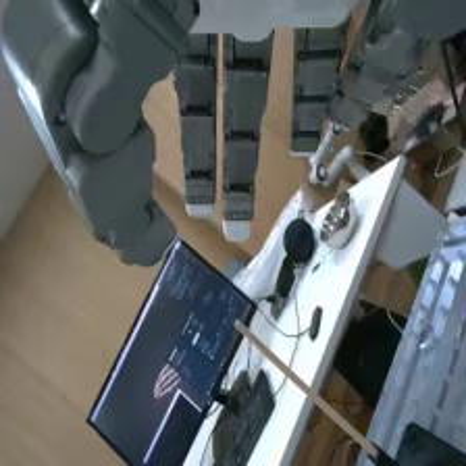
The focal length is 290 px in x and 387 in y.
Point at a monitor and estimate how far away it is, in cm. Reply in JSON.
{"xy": [173, 358], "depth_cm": 92.7}
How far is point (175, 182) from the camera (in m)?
2.510
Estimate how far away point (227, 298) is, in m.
0.937
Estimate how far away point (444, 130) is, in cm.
170.3
